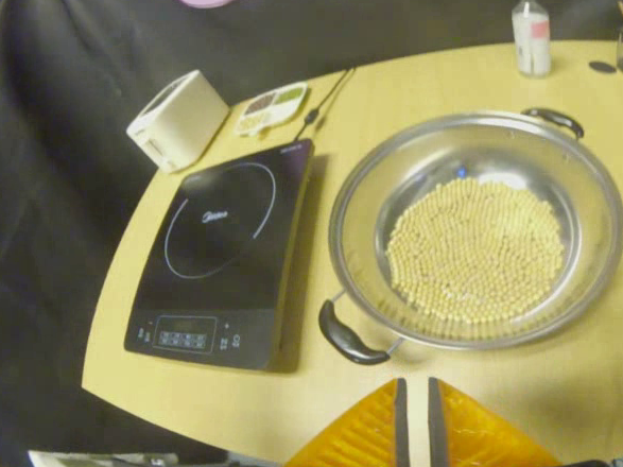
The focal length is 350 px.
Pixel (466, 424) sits 0.09 m from the camera.
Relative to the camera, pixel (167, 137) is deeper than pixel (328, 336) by 0.38 m.
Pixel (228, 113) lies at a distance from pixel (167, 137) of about 0.25 m.
